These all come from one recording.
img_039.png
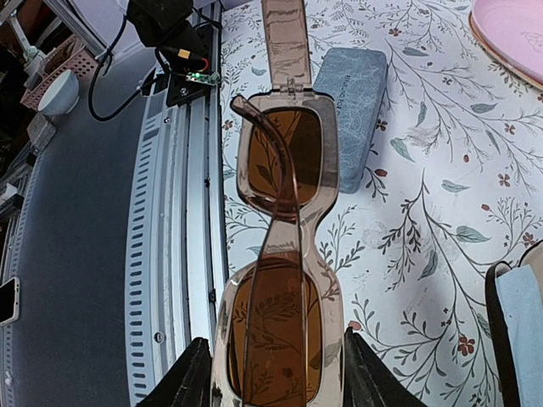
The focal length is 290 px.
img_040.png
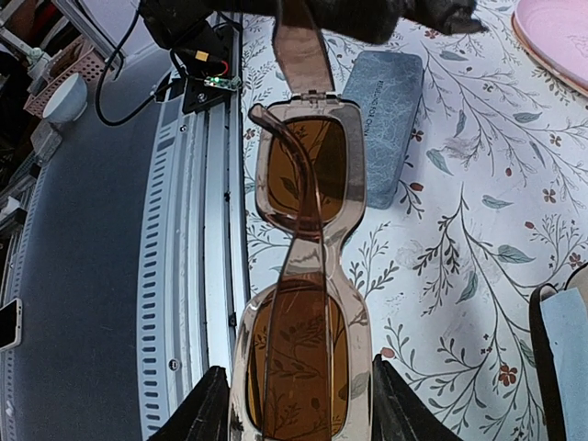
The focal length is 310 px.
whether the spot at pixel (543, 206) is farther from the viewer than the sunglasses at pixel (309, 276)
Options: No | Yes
Yes
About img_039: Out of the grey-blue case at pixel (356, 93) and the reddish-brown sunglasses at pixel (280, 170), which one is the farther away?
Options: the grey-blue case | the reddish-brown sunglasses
the grey-blue case
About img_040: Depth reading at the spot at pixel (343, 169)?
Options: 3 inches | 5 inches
5 inches
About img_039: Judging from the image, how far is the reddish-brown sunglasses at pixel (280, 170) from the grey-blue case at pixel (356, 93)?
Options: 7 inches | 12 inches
7 inches
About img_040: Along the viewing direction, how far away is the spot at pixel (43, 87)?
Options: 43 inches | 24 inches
24 inches
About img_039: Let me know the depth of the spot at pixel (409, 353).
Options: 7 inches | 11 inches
7 inches
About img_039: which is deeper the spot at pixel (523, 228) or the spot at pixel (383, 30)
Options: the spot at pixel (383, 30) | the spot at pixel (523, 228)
the spot at pixel (383, 30)
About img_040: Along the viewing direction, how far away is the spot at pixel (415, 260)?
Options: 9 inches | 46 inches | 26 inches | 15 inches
9 inches
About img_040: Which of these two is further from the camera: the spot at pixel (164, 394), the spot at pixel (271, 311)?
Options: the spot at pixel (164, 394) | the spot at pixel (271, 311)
the spot at pixel (164, 394)
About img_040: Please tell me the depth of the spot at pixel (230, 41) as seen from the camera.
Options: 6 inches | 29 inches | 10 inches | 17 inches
17 inches
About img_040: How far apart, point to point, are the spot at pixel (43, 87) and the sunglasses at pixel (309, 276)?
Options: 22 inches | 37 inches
37 inches
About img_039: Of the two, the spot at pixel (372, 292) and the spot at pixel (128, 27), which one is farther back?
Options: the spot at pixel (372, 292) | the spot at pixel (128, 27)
the spot at pixel (128, 27)
